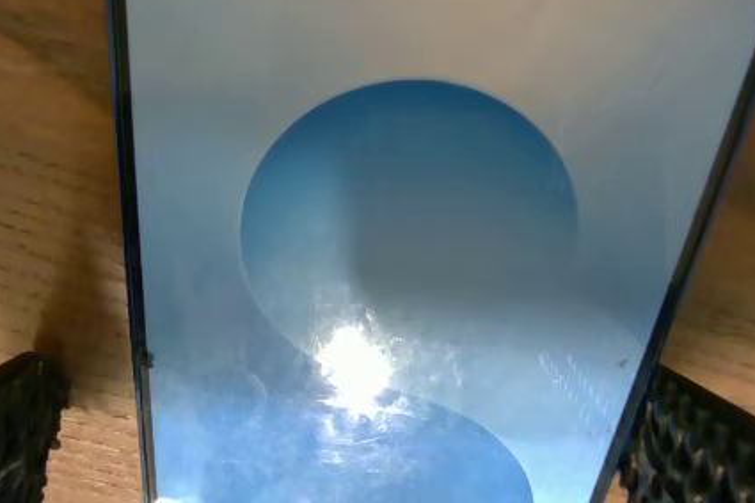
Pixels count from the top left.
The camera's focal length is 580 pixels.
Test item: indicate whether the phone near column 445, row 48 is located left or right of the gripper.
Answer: The phone near column 445, row 48? right.
